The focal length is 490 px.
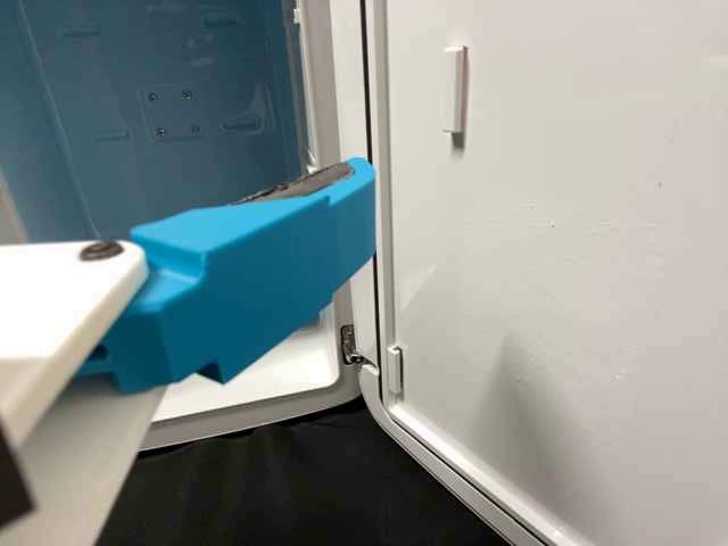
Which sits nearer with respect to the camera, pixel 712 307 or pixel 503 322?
pixel 712 307

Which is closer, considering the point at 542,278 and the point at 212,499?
the point at 542,278

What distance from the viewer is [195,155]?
487mm

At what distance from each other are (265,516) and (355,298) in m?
0.15

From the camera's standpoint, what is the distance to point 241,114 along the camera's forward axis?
0.48 m

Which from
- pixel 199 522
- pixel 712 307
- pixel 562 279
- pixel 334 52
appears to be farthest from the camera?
pixel 199 522

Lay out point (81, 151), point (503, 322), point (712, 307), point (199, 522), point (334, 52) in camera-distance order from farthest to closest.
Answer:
point (81, 151), point (199, 522), point (334, 52), point (503, 322), point (712, 307)

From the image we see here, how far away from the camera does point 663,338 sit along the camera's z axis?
0.583 feet

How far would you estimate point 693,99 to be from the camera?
0.485 feet

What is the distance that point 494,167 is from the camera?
0.21m

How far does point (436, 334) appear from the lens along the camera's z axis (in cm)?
28.3

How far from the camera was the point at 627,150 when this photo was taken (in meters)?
0.17

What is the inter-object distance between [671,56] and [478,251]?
109 millimetres

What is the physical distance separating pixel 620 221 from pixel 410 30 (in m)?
0.13

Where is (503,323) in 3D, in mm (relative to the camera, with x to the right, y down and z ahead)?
(69, 24, 238)

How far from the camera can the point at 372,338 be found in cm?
33.2

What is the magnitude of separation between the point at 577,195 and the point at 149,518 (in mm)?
319

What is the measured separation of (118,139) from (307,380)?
0.29 meters

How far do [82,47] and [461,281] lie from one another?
0.39 metres

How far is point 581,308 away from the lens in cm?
20.1

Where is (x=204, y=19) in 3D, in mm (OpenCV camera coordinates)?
(-137, -224, 441)

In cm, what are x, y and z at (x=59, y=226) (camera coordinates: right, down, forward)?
(-28.4, -4.5, 47.5)

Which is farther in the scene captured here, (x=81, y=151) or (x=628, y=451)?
(x=81, y=151)
